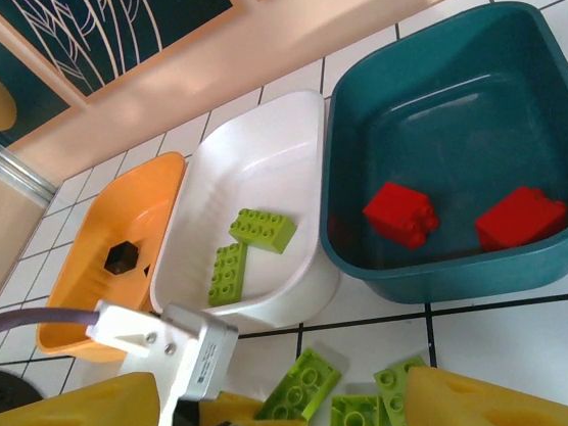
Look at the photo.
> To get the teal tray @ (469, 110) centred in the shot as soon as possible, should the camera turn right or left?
Right
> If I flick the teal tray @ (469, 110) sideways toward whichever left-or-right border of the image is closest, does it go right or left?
Right
